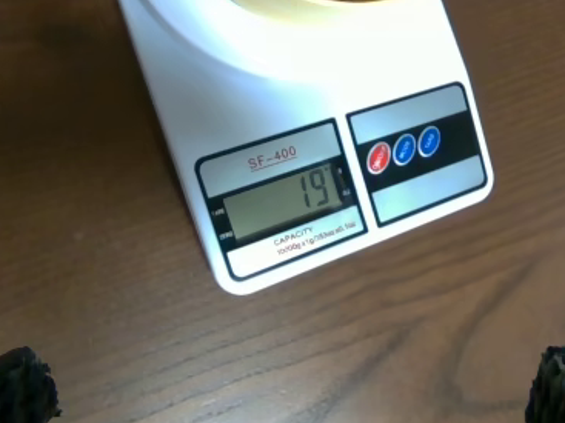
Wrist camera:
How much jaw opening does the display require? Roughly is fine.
Roughly 18 mm.
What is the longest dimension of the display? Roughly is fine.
Roughly 51 mm.
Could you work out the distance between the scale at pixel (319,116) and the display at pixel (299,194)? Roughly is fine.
Roughly 37 mm.
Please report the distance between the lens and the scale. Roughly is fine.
Roughly 226 mm.
